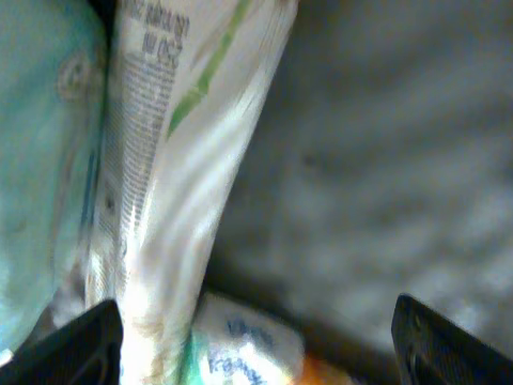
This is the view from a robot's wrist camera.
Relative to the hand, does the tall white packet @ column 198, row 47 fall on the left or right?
Left for the tall white packet @ column 198, row 47.
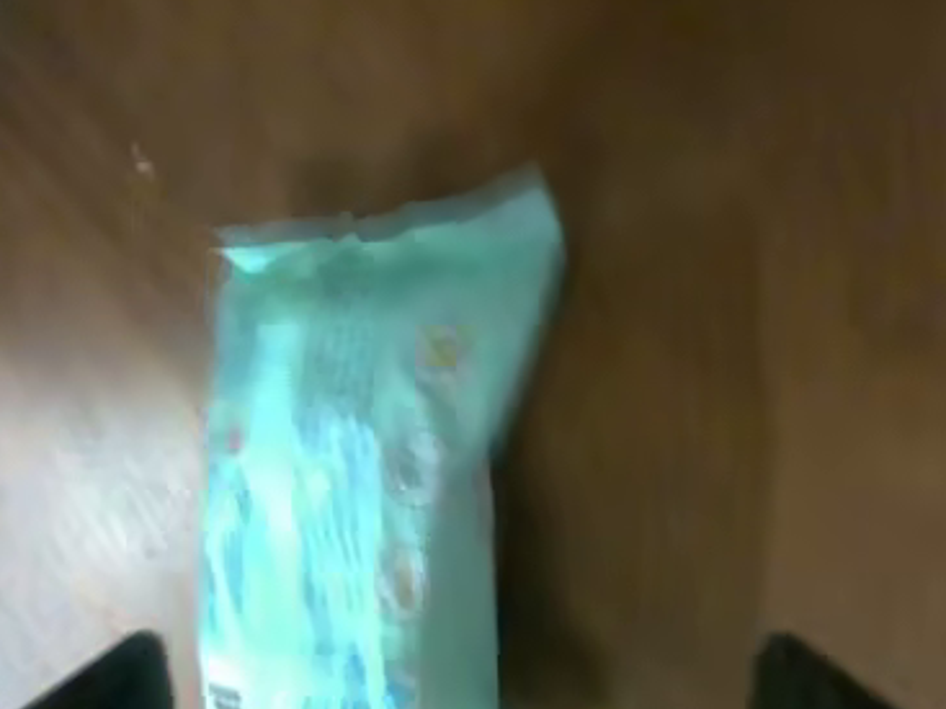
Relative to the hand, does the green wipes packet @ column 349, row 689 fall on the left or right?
Left for the green wipes packet @ column 349, row 689.
